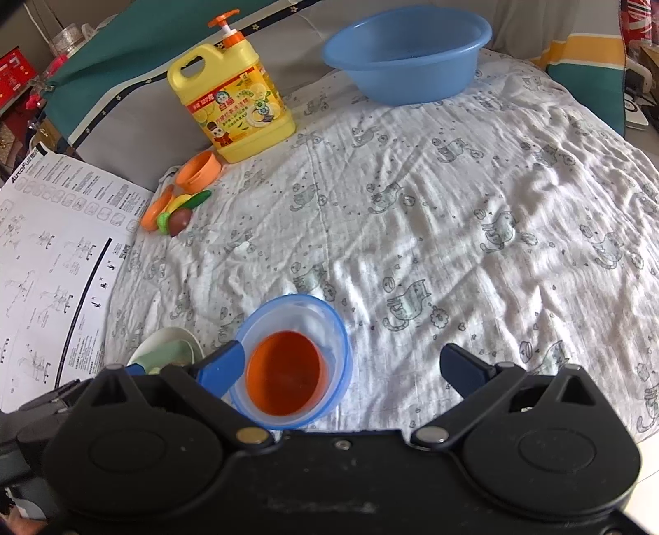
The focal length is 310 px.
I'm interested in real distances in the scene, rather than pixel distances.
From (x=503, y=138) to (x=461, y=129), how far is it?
0.189ft

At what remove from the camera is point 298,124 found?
498mm

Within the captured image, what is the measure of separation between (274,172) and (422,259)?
0.27 metres

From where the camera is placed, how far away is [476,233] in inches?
9.86

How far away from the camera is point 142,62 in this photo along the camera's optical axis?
465 millimetres

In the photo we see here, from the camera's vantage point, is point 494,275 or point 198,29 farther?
point 198,29

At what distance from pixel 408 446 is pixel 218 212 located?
44.8cm

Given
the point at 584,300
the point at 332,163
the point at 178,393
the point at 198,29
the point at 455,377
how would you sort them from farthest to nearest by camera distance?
the point at 198,29 > the point at 332,163 > the point at 584,300 > the point at 455,377 > the point at 178,393

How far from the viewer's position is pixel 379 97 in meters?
0.42

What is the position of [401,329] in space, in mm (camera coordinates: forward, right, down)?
(237, 48, 45)

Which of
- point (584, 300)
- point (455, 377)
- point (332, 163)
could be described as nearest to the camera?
point (455, 377)

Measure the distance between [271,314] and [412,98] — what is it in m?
0.36

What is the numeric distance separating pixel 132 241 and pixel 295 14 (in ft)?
2.01

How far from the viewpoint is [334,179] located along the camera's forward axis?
37.7 centimetres

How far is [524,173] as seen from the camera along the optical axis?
264 millimetres

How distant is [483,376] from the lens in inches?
3.61

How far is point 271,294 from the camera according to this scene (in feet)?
1.00

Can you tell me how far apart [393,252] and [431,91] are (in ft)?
0.88

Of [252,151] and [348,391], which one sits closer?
[348,391]

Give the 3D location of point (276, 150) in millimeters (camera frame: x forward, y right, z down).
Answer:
(461, -104, -197)

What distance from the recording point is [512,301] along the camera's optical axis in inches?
8.16

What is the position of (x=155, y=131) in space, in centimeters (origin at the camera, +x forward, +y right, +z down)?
(59.1, -45.1, -34.3)

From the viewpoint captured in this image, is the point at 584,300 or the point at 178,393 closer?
the point at 178,393
